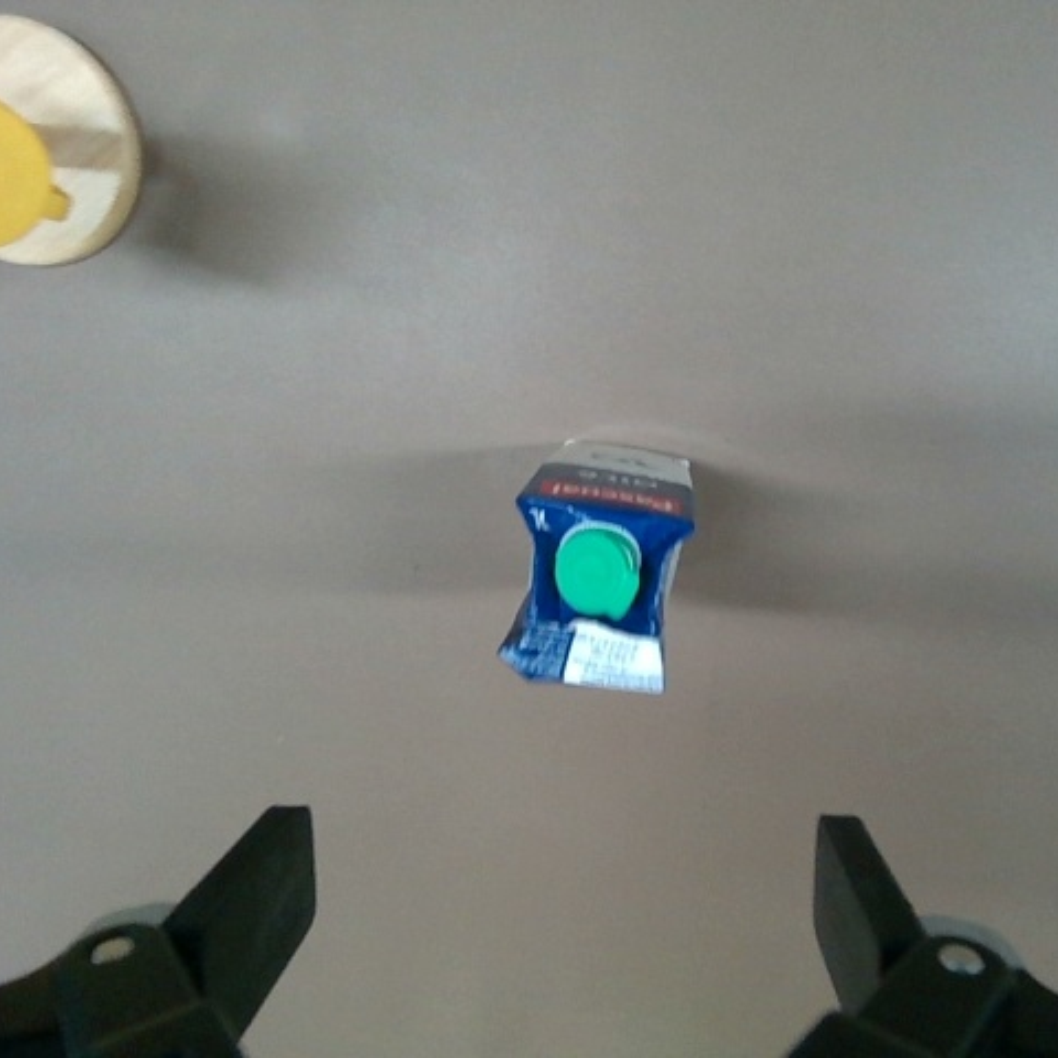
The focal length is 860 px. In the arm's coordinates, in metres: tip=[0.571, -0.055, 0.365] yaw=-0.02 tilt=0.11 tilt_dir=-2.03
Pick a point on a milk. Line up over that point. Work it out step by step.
Milk: at (600, 576)
Going straight down, the gripper lands at: (613, 619)
Gap right in the image ~ -0.004 m
Gap up in the image ~ 0.019 m
Image right, in the arm's axes = (cos(yaw), sin(yaw)) = (cos(-0.02), sin(-0.02)) = (1.000, -0.020)
Image up, in the arm's axes = (-sin(yaw), cos(yaw)) = (0.020, 1.000)
Move = gap right * image right + gap up * image up = -0.004 * (1.000, -0.020) + 0.019 * (0.020, 1.000) = (-0.004, 0.019) m
Target = tip + move = (0.571, -0.055) + (-0.004, 0.019) = (0.567, -0.036) m
Length of the move = sqrt((-0.004)**2 + 0.019**2) = 0.019 m
Lined up to begin with (within 0.02 m)? 0.019 < 0.02, so yes
